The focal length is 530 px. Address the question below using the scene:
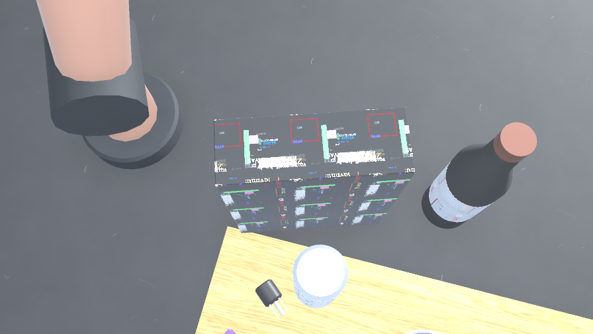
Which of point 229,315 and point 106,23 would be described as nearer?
point 106,23

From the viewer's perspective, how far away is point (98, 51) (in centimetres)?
46.4

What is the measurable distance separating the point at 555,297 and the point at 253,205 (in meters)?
0.38

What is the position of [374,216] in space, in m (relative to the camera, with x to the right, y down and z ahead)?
(0.089, 0.056, 0.609)

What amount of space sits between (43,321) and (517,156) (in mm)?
545

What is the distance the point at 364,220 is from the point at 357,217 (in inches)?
0.93

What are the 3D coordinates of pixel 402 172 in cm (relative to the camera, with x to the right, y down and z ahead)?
(8.9, 0.5, 44.9)

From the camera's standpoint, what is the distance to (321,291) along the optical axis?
49.8cm

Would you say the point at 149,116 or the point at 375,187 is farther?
the point at 149,116

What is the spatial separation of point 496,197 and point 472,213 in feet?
0.18

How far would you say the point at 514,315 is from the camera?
0.62 meters

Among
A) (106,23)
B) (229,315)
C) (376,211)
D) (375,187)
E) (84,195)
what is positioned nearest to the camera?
(106,23)

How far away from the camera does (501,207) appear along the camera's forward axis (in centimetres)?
66.1

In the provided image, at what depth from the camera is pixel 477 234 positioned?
0.65 metres

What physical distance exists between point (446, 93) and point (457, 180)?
21.9 cm

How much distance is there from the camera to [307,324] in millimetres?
617

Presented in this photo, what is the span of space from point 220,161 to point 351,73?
322mm

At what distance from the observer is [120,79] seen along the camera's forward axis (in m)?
0.52

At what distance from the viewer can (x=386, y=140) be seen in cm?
45.8

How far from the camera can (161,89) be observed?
674mm

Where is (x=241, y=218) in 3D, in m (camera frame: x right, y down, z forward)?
(-0.059, 0.055, 0.571)

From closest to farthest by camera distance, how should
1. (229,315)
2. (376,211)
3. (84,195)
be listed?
1. (376,211)
2. (229,315)
3. (84,195)
